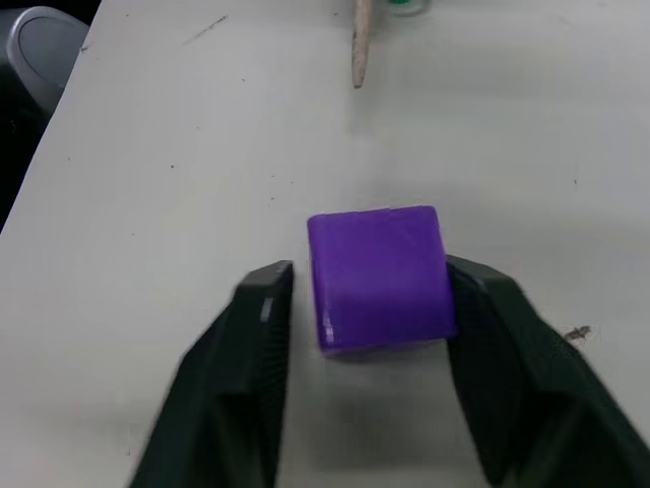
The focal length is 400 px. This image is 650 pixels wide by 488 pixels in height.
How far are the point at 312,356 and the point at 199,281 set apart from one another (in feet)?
0.119

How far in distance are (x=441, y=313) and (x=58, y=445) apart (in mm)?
93

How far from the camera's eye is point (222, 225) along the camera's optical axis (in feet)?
0.369

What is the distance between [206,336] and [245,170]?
61 mm

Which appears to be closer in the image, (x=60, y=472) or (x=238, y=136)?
(x=60, y=472)

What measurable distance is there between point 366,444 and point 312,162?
3.02 inches

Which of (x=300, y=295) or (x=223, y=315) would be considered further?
(x=300, y=295)

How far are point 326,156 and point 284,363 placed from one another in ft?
0.206

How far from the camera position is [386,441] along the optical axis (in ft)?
0.286

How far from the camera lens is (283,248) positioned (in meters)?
0.109

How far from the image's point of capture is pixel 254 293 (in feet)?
0.259

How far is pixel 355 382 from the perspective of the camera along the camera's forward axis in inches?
3.67

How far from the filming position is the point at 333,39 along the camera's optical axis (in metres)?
0.137

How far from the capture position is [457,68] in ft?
0.433

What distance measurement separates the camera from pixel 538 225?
111mm

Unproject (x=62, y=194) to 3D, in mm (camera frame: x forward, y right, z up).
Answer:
(117, -78, 14)

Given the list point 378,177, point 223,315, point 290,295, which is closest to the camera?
point 223,315

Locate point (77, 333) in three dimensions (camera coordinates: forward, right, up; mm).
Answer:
(102, -64, -24)

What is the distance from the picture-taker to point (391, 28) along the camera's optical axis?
138mm

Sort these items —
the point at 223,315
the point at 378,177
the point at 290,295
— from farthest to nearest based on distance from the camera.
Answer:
the point at 378,177 → the point at 290,295 → the point at 223,315

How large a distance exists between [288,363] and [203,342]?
0.105 feet

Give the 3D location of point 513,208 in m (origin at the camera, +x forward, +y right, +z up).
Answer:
(0.113, 0.054, 0.009)

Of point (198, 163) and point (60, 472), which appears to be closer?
point (60, 472)
